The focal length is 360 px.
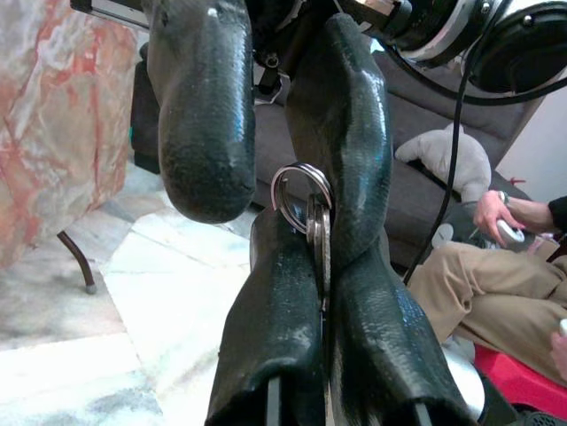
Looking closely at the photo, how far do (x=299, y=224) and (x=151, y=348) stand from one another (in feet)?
3.038

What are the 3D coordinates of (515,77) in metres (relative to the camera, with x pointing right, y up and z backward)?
(0.138, 0.087, -0.214)

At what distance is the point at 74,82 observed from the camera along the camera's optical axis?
0.689 meters

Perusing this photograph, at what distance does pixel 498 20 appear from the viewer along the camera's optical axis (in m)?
0.198

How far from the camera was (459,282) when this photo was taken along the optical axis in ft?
2.542

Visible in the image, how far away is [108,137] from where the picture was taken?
85.9 centimetres

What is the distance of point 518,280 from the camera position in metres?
0.795

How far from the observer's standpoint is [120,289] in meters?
0.973

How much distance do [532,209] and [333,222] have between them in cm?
103.6

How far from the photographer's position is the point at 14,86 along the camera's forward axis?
0.560m

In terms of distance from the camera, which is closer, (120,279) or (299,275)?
(299,275)

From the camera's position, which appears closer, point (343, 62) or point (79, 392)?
point (343, 62)

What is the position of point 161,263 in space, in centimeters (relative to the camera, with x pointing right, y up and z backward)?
(-39.4, -13.6, -111.9)

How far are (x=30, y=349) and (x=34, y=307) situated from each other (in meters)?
0.106

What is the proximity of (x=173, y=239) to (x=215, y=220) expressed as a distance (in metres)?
1.227

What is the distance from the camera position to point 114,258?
105.0 centimetres

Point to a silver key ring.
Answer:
(301, 191)

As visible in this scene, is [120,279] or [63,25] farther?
[120,279]
